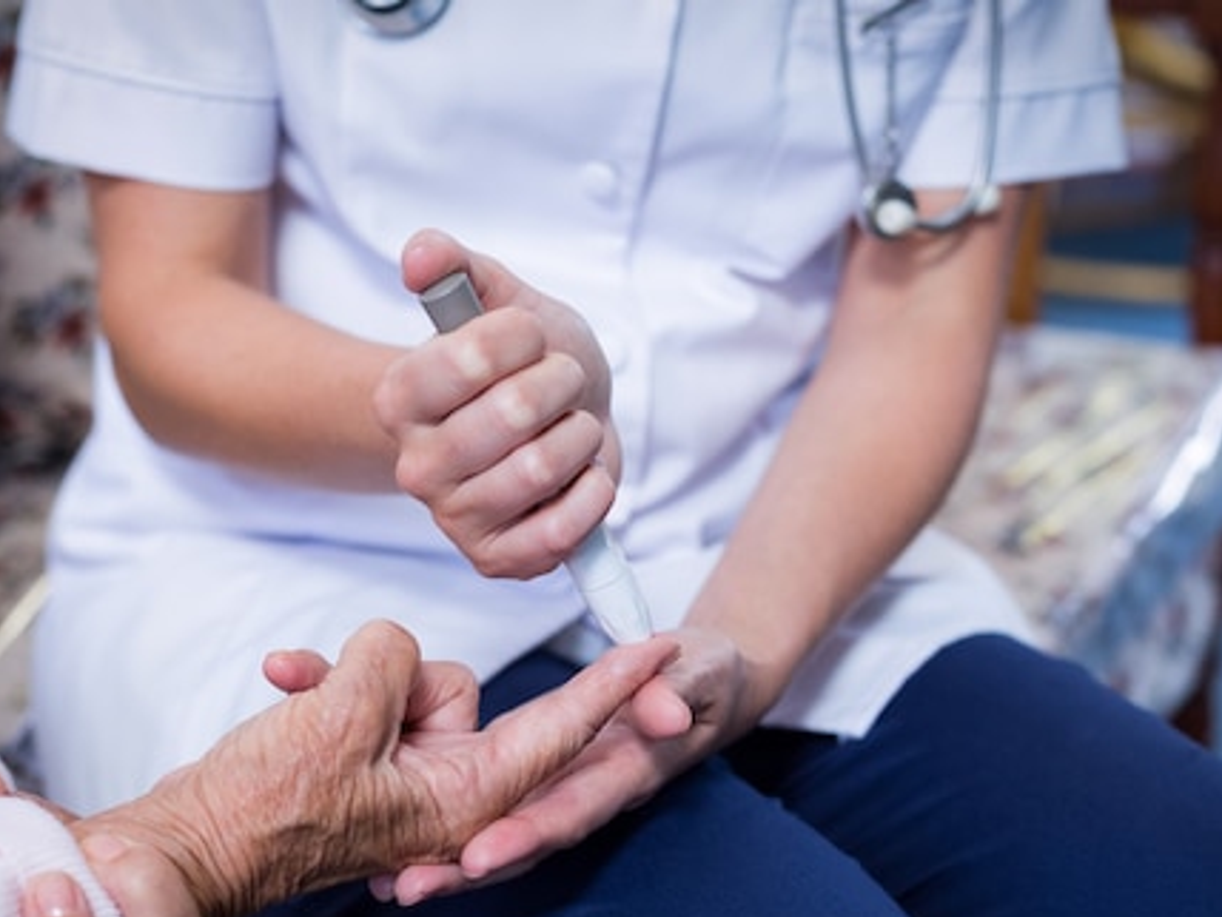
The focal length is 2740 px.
> The lancing device near (599,545) is less than 200 cm from camera, true?
yes
> How far is it from the lancing device near (599,545) over to point (146,101)?
about 22.5 cm
> Camera-to-point (229,519) range?
about 94.5 cm
> What's the range from the camera to point (773,758)?
about 95.2 cm
